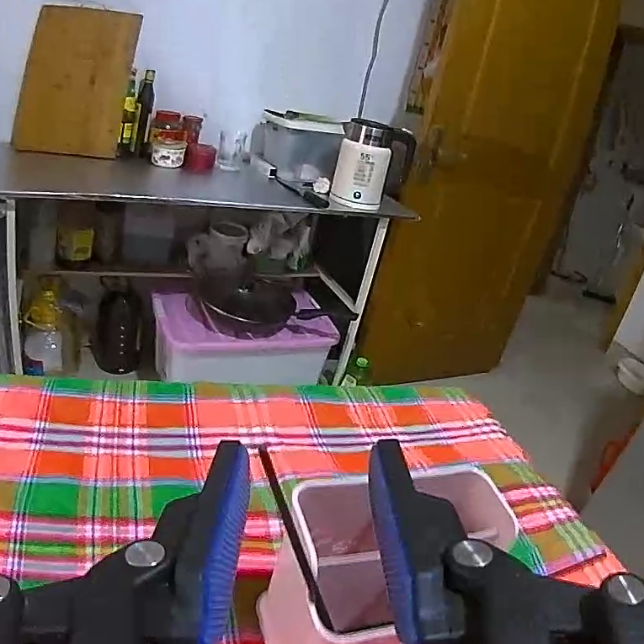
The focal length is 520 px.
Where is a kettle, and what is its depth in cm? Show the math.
Position in the image: (363, 178)
Endpoints: (363, 208), (383, 122)
Span in the image = √((383 − 363)² + (208 − 122)²) = 88 px
Real span ≈ 24.4 cm
Distance = focal length × real span / span in the image = 520 × 24.4 / 88 = 144.2 cm
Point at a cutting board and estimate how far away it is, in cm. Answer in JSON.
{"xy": [68, 110], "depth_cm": 128.4}
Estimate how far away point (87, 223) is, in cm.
140.3
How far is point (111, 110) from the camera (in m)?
1.32
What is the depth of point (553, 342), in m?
2.76
